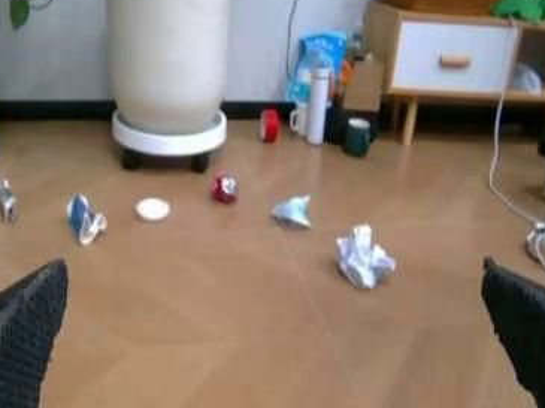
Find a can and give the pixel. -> column 224, row 189
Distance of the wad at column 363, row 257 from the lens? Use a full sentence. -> The distance from the camera to the wad at column 363, row 257 is 1.13 m.
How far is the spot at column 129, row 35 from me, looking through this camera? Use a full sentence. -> The spot at column 129, row 35 sits 1.40 m from the camera.
